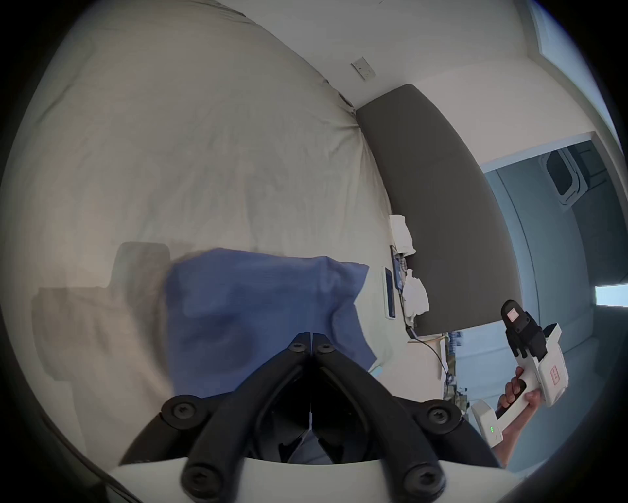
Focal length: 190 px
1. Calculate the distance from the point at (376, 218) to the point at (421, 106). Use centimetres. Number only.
88
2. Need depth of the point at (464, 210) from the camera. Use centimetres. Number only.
60
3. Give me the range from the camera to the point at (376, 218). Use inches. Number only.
24
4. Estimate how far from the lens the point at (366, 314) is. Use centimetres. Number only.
36
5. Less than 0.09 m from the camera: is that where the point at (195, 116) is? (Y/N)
N
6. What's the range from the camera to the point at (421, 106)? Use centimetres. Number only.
76
